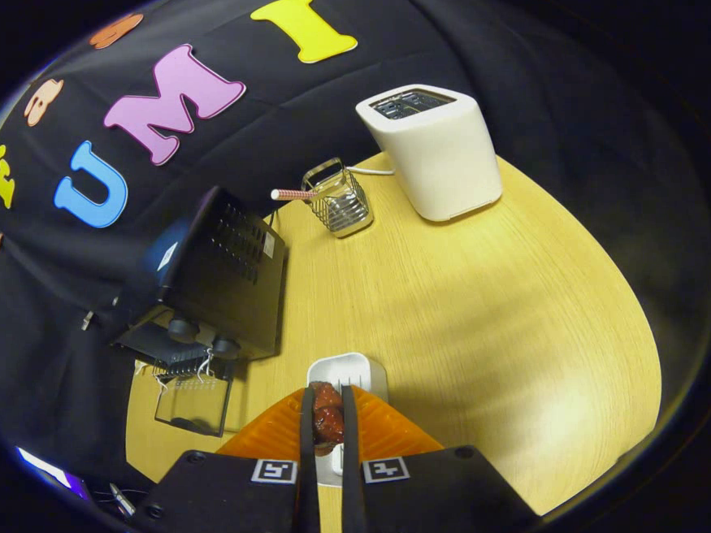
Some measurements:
Tell me if the white pop-up toaster at column 440, row 153 is farther away than the black toaster oven at column 224, row 280. (yes/no)
Answer: no
Going by depth from the camera, is the wooden table at column 488, row 321 the nearer one relative to the striped stick at column 292, row 194? (yes/no)
Answer: yes
How far away from the viewer does the small white dish at column 360, row 368 sit?
Answer: around 242 millimeters
Distance of the white pop-up toaster at column 440, row 153 relative to pixel column 179, row 322?
Answer: around 351 millimeters
